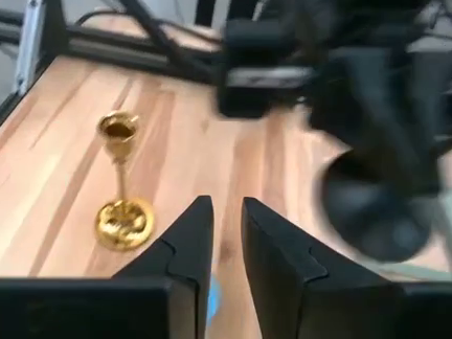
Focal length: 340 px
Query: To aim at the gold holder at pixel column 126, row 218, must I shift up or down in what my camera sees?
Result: down
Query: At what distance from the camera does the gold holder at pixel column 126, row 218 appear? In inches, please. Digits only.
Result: 14.7
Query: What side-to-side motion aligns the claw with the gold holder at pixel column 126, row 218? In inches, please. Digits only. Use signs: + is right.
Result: -3.5
